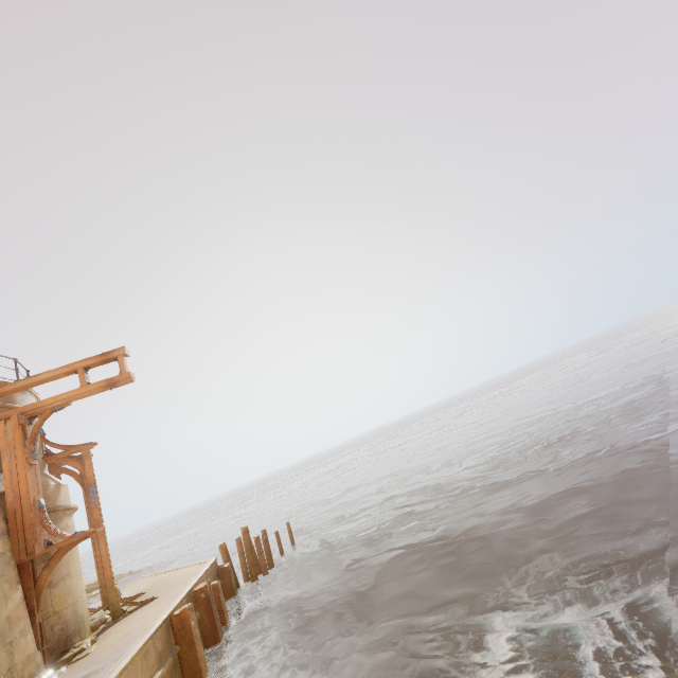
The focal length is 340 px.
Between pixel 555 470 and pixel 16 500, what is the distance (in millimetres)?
17747

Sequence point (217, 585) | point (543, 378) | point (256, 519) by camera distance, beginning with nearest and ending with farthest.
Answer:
1. point (217, 585)
2. point (256, 519)
3. point (543, 378)

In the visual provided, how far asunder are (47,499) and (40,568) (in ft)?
5.28

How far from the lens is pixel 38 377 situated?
8828 millimetres

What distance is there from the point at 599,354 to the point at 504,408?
4432 centimetres

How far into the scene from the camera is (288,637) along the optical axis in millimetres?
9844

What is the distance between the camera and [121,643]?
718 cm

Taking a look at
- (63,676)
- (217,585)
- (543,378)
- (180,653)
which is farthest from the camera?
(543,378)

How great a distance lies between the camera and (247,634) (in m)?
11.2

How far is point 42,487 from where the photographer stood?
29.2ft

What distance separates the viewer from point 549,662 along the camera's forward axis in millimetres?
5191

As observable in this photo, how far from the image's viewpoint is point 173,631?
7711 mm

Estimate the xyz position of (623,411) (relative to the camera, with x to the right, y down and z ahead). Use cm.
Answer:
(1581, 403, 1884)

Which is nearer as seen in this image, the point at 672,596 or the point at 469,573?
the point at 672,596

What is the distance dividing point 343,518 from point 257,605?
32.3 ft

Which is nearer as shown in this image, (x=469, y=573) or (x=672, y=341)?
(x=469, y=573)

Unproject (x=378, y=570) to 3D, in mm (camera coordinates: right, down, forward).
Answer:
(1379, 8034, 11766)

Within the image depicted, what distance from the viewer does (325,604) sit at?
10.9 metres

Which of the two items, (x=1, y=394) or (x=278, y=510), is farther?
(x=278, y=510)

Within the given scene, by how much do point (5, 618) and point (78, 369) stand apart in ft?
17.2

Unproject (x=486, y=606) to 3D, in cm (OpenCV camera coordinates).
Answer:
(328, 593, 752)

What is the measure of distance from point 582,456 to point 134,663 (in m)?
16.5

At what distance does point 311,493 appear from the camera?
43.3 m
